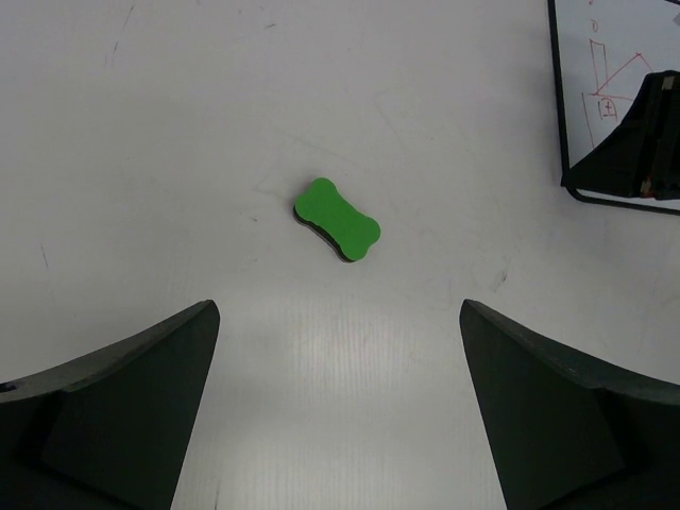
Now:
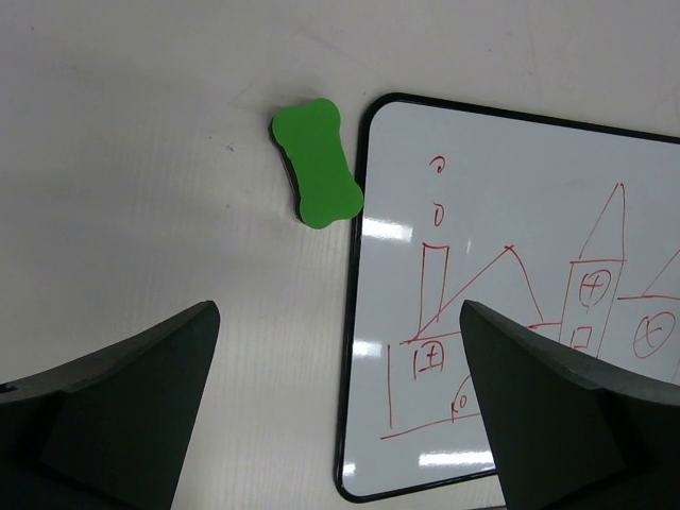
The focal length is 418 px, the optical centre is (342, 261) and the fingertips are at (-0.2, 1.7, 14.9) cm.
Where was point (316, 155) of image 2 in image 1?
[335, 214]
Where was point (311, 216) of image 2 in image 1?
[352, 252]
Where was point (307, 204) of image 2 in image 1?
[346, 246]
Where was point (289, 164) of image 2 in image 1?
[320, 229]
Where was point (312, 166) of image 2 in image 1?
[335, 221]
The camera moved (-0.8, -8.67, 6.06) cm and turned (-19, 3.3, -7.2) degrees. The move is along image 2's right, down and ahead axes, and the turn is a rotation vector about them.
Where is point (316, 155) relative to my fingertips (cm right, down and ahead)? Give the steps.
Same point in image 1: (335, 214)
Lens distortion: small
Without the rotation = (335, 214) rotated by (19, -3.3, 7.2) degrees = (325, 60)
Shift in y = 60 - 155 = -95 px
Pixels from centre = 60 - 261 = -201 px
Depth = (focal length * move down - pixels from centre * move ahead) / shift = (418 * (-8.67) - (-201) * 6.06) / (-95) = (-3624.06 - (-1218.06)) / (-95) = -2406 / (-95) = 25.3 cm
Right of the camera = (x - centre x) * depth / focal length = (316 - 342) * 25.3 / 418 = -1.6 cm
Down from the camera = (y - centre y) * depth / focal length = (155 - 261) * 25.3 / 418 = -6.4 cm
From the fingertips = (right, down, depth) - fingertips = (-1.6, -6.4, 25.3) - (-0.2, 1.7, 14.9) = (-1.4, -8.1, 10.4) cm
If I closed now, would that point be between the fingertips? no
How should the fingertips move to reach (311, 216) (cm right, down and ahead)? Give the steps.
Same point in image 1: (352, 252)
Lens distortion: small
Without the rotation = (352, 252) rotated by (19, -3.3, 7.2) degrees = (338, 107)
Shift in y = 107 - 216 = -109 px
Pixels from centre = 107 - 261 = -154 px
Depth = (focal length * move down - pixels from centre * move ahead) / shift = (418 * (-8.67) - (-154) * 6.06) / (-109) = (-3624.06 - (-933.24)) / (-109) = -2690.82 / (-109) = 24.7 cm
Right of the camera = (x - centre x) * depth / focal length = (311 - 342) * 24.7 / 418 = -1.8 cm
Down from the camera = (y - centre y) * depth / focal length = (216 - 261) * 24.7 / 418 = -2.7 cm
From the fingertips = (right, down, depth) - fingertips = (-1.8, -2.7, 24.7) - (-0.2, 1.7, 14.9) = (-1.6, -4.4, 9.8) cm
If I closed now, would that point be between the fingertips? no
